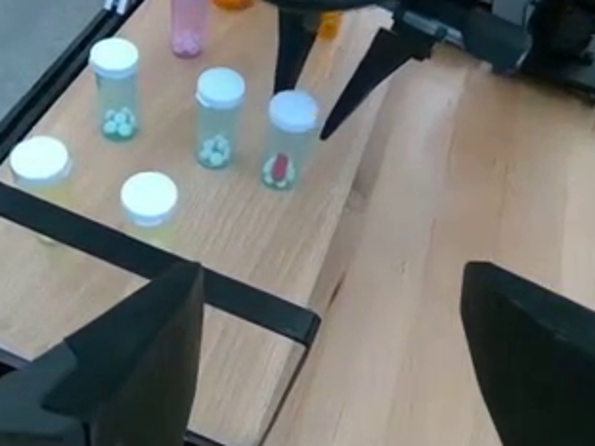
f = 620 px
> Is the white cap near x=148, y=192 too wide to be grasped by fingers that can open only to 0.05 meters?
No.
> Horizontally speaking, does the white cap near x=148, y=192 need to move left or right to be in the middle of the image?
Right.
